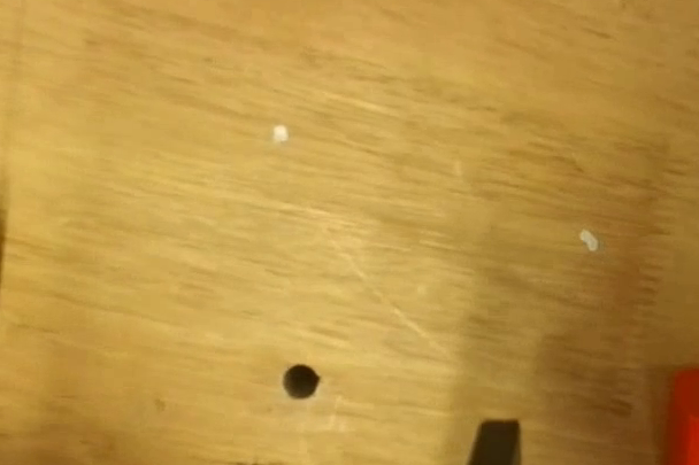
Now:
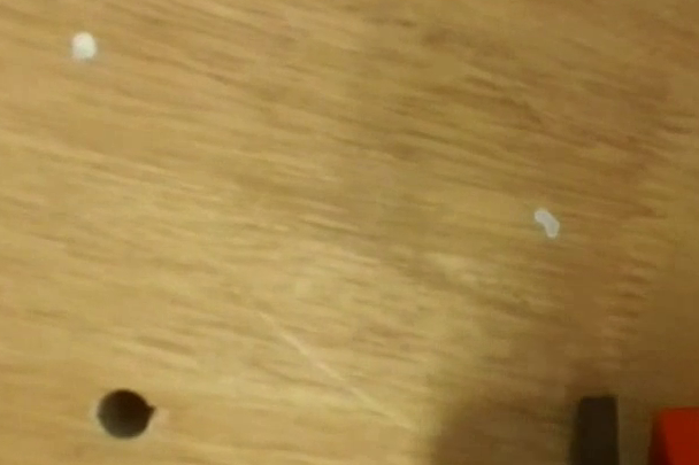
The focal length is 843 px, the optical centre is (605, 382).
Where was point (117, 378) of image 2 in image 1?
[296, 356]
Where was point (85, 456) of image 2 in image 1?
[274, 411]
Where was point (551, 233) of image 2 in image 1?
[591, 248]
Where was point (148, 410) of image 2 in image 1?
[316, 378]
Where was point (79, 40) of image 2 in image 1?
[277, 130]
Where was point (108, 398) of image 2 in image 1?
[290, 371]
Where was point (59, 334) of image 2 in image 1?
[258, 327]
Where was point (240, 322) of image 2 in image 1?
[379, 315]
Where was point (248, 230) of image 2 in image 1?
[385, 252]
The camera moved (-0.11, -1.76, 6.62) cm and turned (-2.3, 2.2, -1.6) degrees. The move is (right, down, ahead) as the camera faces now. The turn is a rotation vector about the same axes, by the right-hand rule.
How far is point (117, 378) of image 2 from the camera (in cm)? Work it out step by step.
Same point in image 1: (296, 356)
Lens distortion: small
With the camera's turn undone = (296, 356) rotated by (2.3, -2.2, 1.6) degrees = (259, 312)
Parallax in x = 259 - 117 = 142 px
Pixels from centre = 259 - 605 = -346 px
Depth = (focal length × move right - pixels from centre × move ahead) / parallax = (843 × (-0.11) - (-346) × 6.62) / 142 = (-92.73 - (-2290.52)) / 142 = 2197.79 / 142 = 15.5 cm
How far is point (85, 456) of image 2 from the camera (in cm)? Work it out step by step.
Same point in image 1: (274, 411)
Lens distortion: small
With the camera's turn undone = (274, 411) rotated by (2.3, -2.2, 1.6) degrees = (236, 367)
Parallax in x = 236 - 85 = 151 px
Pixels from centre = 236 - 605 = -369 px
Depth = (focal length × move right - pixels from centre × move ahead) / parallax = (843 × (-0.11) - (-369) × 6.62) / 151 = (-92.73 - (-2442.78)) / 151 = 2350.05 / 151 = 15.6 cm
